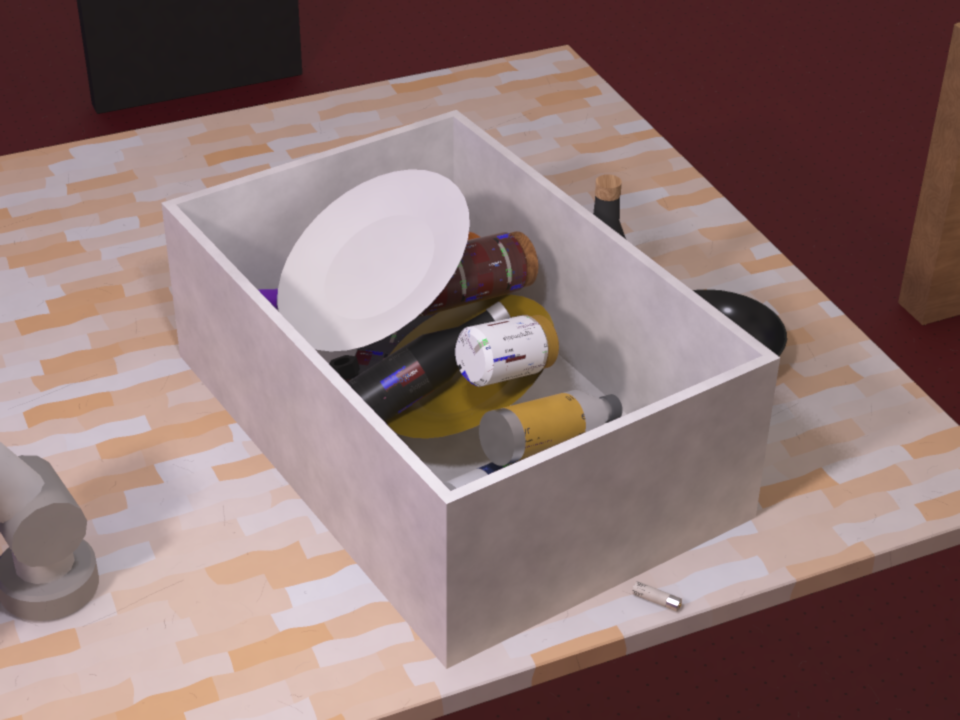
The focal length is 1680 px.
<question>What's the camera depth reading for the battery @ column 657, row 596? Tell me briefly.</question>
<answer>The camera is 1.72 m from the battery @ column 657, row 596.</answer>
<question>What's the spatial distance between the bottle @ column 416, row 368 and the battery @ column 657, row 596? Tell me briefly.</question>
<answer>They're about 0.37 m apart.</answer>
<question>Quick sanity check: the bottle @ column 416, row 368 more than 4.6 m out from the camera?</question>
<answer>no</answer>
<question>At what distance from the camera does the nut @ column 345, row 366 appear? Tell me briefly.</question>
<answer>Close to 1.97 m.</answer>
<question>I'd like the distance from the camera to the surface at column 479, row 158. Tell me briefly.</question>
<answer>The camera is 2.06 m from the surface at column 479, row 158.</answer>
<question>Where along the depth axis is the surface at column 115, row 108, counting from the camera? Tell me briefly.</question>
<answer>About 3.79 m.</answer>
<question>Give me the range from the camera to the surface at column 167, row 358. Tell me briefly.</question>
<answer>Roughly 2.04 m from the viewpoint.</answer>
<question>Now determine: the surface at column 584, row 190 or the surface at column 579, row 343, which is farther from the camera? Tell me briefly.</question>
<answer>That would be the surface at column 584, row 190.</answer>
